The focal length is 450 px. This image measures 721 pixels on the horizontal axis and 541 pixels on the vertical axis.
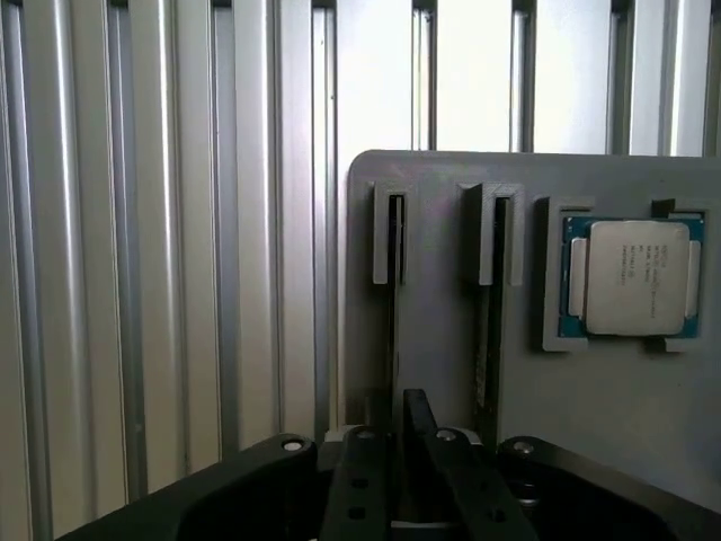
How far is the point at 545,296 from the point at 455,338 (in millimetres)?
37

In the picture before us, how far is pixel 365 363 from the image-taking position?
0.18 metres

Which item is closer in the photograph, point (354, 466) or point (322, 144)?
point (354, 466)

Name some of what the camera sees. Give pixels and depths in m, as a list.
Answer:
- flat grey moulded holder plate (434, 338): 0.175 m
- ribbed aluminium worktop (169, 281): 0.180 m
- ram (390, 327): 0.173 m

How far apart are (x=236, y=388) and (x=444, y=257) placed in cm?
10.1

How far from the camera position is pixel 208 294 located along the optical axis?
0.595 ft

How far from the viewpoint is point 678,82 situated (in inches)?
7.05

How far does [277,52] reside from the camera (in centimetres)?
17.7

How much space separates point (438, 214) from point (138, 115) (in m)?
0.13

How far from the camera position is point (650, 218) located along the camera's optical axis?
16.9 centimetres

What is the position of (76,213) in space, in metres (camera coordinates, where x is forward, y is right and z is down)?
(0.178, -0.115, -0.025)

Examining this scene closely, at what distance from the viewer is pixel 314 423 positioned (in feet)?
0.60

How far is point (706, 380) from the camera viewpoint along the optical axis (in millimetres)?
178

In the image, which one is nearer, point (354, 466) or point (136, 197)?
point (354, 466)

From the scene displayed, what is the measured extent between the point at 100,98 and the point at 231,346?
11.3 cm

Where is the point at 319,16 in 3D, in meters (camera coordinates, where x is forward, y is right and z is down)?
(0.179, -0.016, -0.105)

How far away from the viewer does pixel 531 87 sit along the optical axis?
0.587 feet
